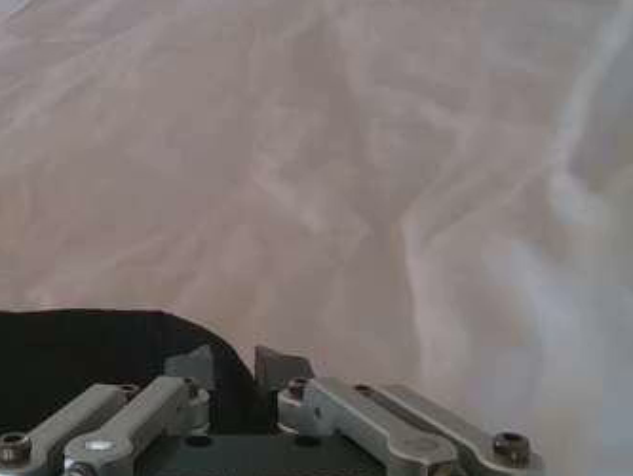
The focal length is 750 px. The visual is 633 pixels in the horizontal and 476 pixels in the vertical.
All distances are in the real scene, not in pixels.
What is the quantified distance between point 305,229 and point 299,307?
64 millimetres

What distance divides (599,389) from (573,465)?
3.2 cm

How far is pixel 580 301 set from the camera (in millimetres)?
299

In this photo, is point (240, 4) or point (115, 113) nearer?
point (115, 113)

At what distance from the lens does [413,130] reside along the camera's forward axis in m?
0.458

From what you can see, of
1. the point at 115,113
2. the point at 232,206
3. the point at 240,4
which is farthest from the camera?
the point at 240,4

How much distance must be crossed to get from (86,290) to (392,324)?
6.22 inches

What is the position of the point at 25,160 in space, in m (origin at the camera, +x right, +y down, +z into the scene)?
(-0.207, -0.055, 0.505)

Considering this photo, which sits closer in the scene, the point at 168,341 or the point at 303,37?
the point at 168,341

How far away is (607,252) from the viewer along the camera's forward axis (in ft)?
1.043

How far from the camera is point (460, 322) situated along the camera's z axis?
1.010 ft

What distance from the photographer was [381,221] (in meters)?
0.384

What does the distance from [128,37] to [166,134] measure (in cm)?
24.6

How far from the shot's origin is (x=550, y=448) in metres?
0.251

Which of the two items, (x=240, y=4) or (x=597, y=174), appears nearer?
(x=597, y=174)

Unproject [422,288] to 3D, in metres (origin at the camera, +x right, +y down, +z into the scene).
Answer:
(0.044, 0.021, 0.331)

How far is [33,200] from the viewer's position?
18.04 inches

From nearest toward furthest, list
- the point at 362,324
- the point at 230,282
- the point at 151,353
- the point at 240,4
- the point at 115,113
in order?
the point at 151,353
the point at 362,324
the point at 230,282
the point at 115,113
the point at 240,4

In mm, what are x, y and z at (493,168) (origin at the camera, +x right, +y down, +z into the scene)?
(90, -37, 404)

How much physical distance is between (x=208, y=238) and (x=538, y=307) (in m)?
0.173

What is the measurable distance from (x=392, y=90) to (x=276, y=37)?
0.512ft

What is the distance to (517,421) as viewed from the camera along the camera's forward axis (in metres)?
0.262

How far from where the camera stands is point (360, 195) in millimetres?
409
